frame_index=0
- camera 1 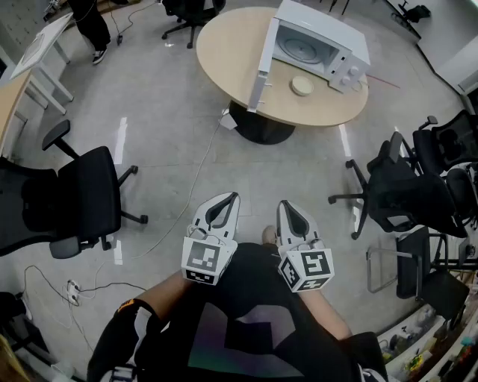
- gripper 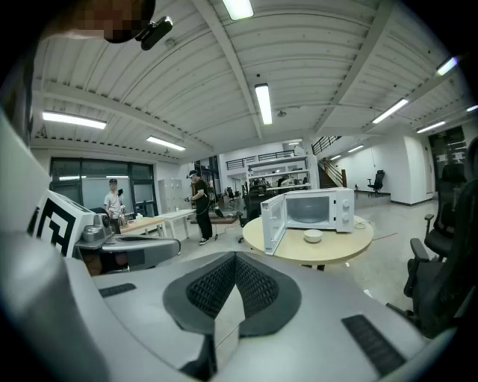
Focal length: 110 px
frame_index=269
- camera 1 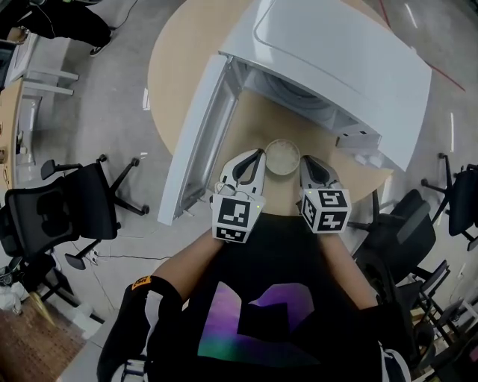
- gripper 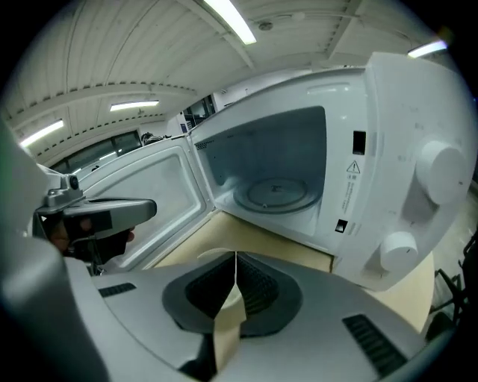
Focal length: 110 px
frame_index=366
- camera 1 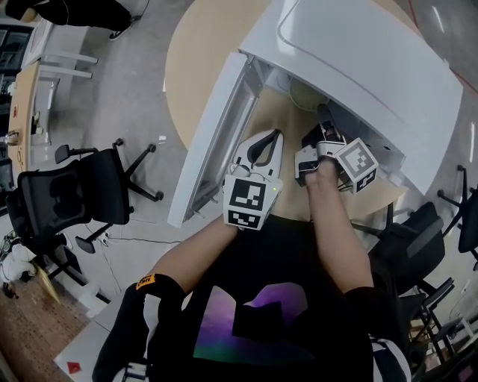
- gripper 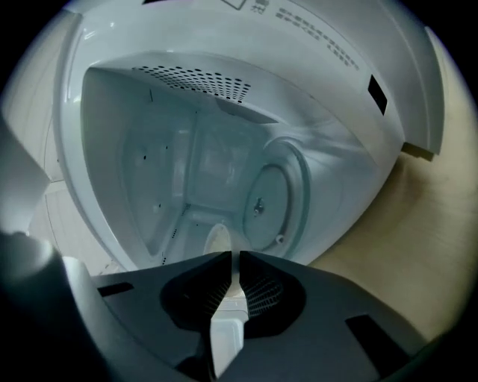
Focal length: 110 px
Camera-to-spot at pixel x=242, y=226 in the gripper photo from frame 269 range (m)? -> Around 0.29 m.
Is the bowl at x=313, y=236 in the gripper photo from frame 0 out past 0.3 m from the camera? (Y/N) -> Y.
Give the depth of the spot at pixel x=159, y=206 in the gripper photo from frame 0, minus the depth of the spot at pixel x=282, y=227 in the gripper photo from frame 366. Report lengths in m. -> 3.89 m.
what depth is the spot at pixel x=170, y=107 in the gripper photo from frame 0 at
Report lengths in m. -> Around 1.73 m.
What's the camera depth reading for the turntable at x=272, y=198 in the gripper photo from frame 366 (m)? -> Around 0.19 m.
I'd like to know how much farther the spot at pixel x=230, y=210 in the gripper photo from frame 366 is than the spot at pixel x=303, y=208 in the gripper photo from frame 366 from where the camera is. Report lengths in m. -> Around 0.26 m.
